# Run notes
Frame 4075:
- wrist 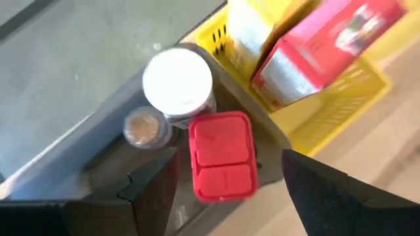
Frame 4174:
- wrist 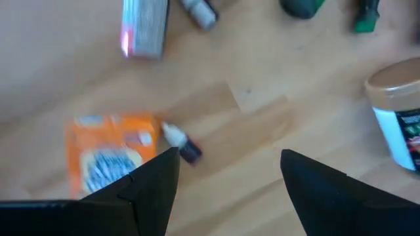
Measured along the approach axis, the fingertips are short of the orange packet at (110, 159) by 5.6cm.
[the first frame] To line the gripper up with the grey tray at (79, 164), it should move 15.6cm left and 7.0cm down.
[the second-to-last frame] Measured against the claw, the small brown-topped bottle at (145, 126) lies left.
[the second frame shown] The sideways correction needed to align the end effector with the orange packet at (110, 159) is 9.4cm left.
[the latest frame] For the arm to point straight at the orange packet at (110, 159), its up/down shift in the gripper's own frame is 3.5cm down.
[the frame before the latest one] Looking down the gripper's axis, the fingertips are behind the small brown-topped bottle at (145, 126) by 7.6cm.
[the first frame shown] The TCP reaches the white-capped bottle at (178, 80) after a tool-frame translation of 3.2cm left, 3.2cm up and 4.3cm forward.
